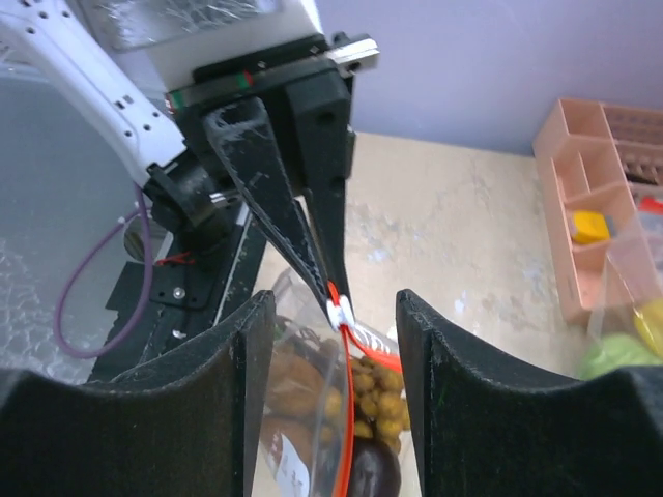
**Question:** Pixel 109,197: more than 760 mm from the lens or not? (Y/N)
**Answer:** N

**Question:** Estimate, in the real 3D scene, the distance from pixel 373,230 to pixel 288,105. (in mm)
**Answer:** The distance is about 425 mm.

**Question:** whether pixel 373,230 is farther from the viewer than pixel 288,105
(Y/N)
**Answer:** Y

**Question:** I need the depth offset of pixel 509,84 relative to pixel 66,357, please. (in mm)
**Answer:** About 161 mm.

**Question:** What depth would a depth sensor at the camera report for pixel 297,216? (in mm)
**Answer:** Maybe 174 mm.

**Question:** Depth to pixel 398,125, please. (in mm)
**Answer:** I'd estimate 690 mm.

